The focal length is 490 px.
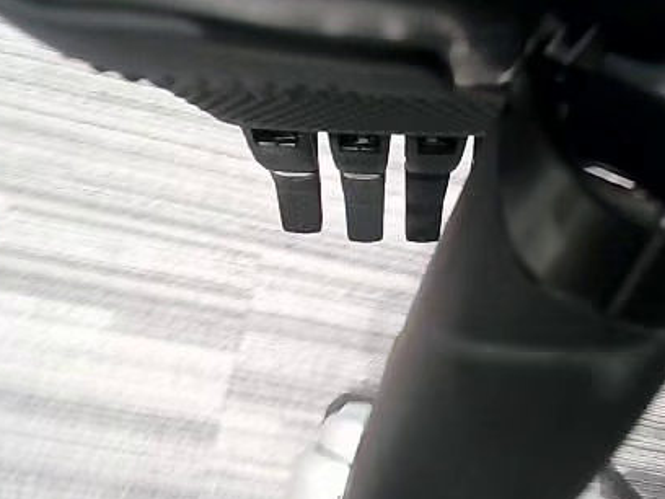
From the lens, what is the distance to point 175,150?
2.040 ft

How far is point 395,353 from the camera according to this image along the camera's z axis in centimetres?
7.7

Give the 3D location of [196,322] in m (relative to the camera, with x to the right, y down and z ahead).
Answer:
(-0.148, 0.081, 0.569)

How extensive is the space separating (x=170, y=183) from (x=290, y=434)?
317 mm

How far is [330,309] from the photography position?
56.6 centimetres

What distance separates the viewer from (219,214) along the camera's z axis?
60.0 cm

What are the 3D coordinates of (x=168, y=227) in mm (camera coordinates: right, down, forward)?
(-182, -23, 598)

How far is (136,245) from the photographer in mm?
595

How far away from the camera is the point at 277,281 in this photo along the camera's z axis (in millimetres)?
576

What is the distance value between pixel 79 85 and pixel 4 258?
21.6cm

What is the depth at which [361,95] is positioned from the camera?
6.3 cm

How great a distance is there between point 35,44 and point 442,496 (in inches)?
29.32

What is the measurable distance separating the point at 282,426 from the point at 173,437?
11.3cm

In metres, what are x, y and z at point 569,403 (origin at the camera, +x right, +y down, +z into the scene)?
(0.029, 0.019, 0.057)

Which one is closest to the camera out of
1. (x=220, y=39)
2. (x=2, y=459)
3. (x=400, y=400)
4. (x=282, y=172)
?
(x=220, y=39)

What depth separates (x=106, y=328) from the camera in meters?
0.573

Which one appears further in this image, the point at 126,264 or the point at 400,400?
the point at 126,264

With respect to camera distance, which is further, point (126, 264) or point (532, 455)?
point (126, 264)

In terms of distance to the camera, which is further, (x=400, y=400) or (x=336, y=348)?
(x=336, y=348)

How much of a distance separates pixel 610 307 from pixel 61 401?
61.6 cm

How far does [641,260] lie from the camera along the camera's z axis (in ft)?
0.145

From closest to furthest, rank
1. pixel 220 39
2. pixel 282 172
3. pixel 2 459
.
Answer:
pixel 220 39
pixel 282 172
pixel 2 459

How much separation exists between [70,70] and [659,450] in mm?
818
